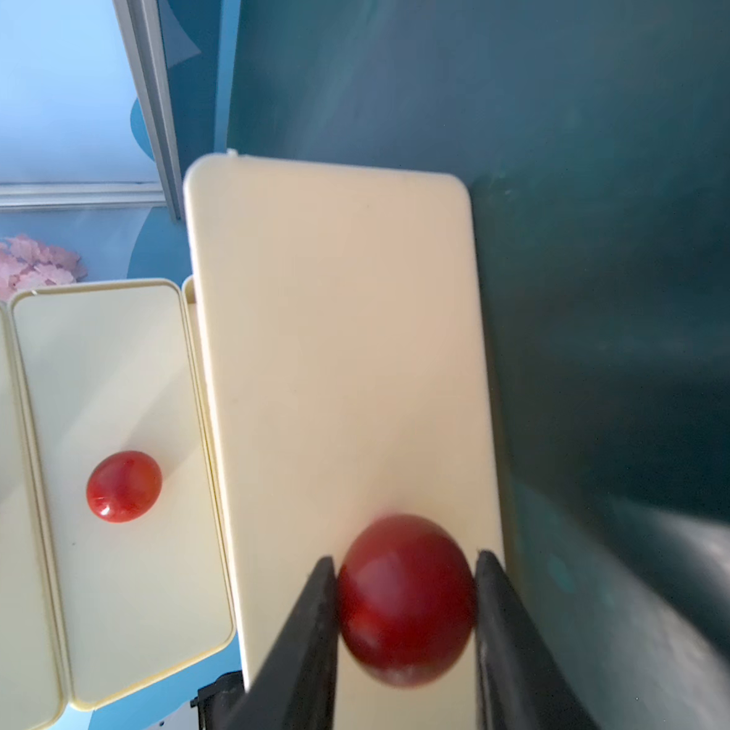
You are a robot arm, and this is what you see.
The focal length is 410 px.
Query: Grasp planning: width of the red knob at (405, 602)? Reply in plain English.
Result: 2.6 cm or so.
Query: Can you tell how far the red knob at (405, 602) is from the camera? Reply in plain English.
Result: Estimated at 7.4 cm.
